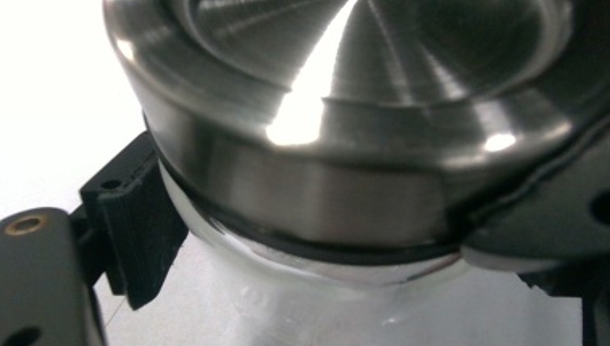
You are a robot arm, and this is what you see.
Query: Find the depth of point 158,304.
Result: 163 mm
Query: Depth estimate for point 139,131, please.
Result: 218 mm
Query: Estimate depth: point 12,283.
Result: 55 mm
